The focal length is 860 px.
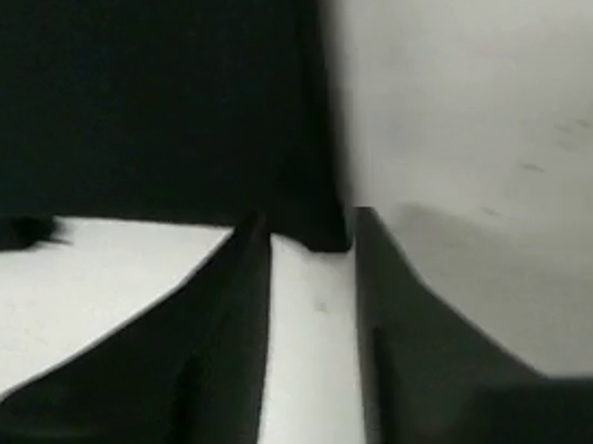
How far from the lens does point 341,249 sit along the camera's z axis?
17.1 cm

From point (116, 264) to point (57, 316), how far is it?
0.106ft

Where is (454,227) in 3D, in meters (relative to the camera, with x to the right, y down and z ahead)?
(0.029, 0.001, 0.157)

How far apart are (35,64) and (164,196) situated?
47mm

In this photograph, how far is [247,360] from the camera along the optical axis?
10.9cm

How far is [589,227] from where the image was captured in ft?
0.465

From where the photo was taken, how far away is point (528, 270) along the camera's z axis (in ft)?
0.495

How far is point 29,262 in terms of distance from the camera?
0.796 feet

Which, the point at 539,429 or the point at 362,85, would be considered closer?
the point at 539,429

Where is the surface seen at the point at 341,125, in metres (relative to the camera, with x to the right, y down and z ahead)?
(0.009, -0.019, 0.167)

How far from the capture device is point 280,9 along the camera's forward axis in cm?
15.7

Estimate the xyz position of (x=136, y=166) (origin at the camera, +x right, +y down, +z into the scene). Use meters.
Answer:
(-0.034, -0.012, 0.184)

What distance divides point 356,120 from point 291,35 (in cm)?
2.1

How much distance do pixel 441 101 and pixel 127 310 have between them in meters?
0.107

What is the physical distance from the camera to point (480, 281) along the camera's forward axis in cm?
15.7

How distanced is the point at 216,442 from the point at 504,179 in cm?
8.1

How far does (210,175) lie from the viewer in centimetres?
17.3

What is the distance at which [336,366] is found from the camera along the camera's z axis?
18.4 cm
